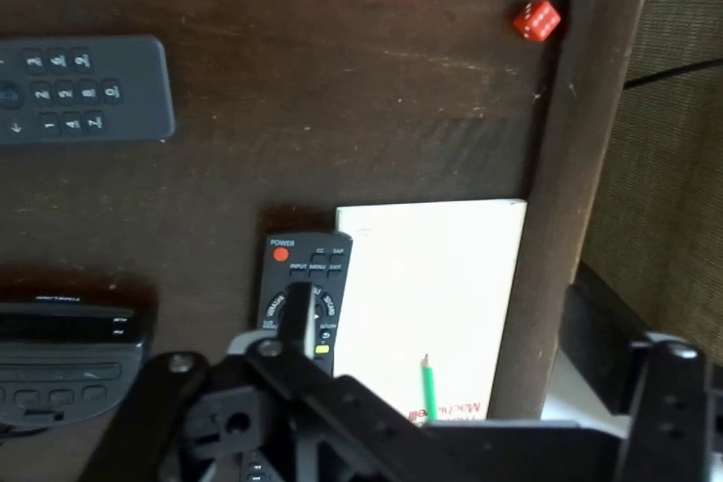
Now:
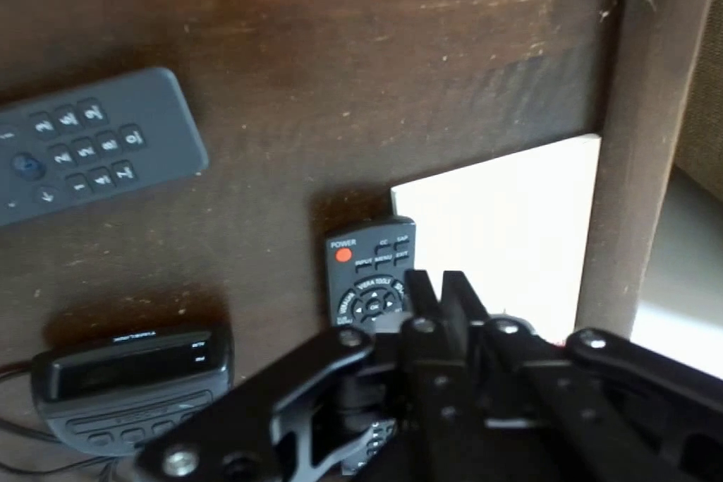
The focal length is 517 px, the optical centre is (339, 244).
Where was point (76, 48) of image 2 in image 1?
[81, 10]
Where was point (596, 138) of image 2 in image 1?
[522, 202]
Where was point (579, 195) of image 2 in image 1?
[504, 254]
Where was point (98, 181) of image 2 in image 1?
[68, 124]
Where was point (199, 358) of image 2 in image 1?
[118, 331]
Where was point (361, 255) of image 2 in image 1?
[297, 258]
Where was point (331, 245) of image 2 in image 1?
[270, 242]
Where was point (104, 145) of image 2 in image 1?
[83, 92]
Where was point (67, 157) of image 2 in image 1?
[46, 94]
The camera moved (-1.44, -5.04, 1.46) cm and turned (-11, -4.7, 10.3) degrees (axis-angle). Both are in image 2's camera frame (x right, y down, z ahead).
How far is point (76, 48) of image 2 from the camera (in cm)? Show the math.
In image 1: (81, 10)
Lens distortion: small
Without the rotation = (81, 10) rotated by (11, 4.7, -10.3) degrees = (60, -57)
Parallax in y = -57 - 48 = -105 px
Pixels from centre = -57 - 244 = -301 px
Depth = (focal length × move down - pixels from centre × move ahead) / parallax = (517 × (-5.04) - (-301) × 1.46) / (-105) = (-2605.68 - (-439.46)) / (-105) = -2166.22 / (-105) = 20.6 cm
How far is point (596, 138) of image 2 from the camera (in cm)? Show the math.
In image 1: (522, 202)
Lens distortion: small
Without the rotation = (522, 202) rotated by (11, 4.7, -10.3) degrees = (559, 57)
Parallax in y = 57 - 138 = -81 px
Pixels from centre = 57 - 244 = -187 px
Depth = (focal length × move down - pixels from centre × move ahead) / parallax = (517 × (-5.04) - (-187) × 1.46) / (-81) = (-2605.68 - (-273.02)) / (-81) = -2332.66 / (-81) = 28.8 cm
